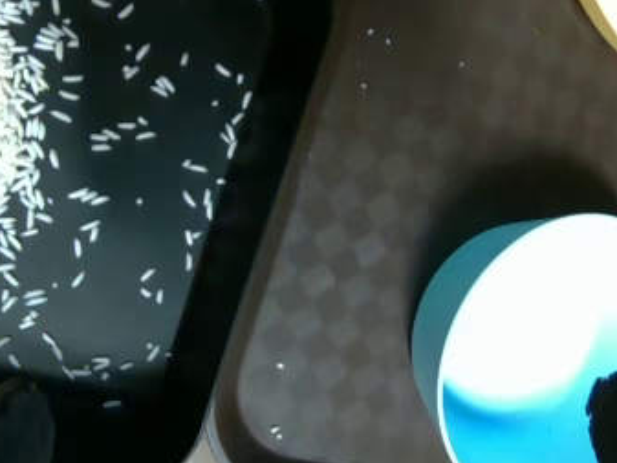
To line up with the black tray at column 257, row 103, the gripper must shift left.
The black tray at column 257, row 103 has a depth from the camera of 223 mm.
